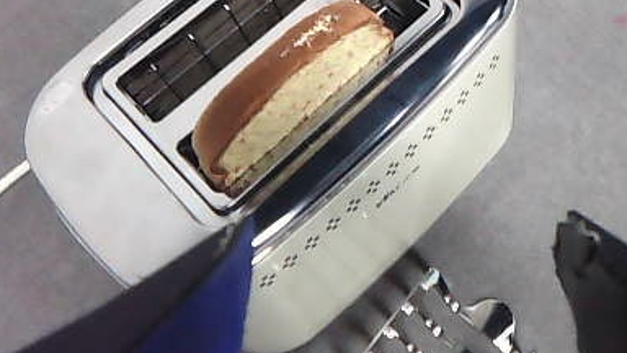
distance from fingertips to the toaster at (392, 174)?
24.5 cm
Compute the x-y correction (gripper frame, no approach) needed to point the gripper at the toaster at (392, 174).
left 0.7 cm; down 10.1 cm
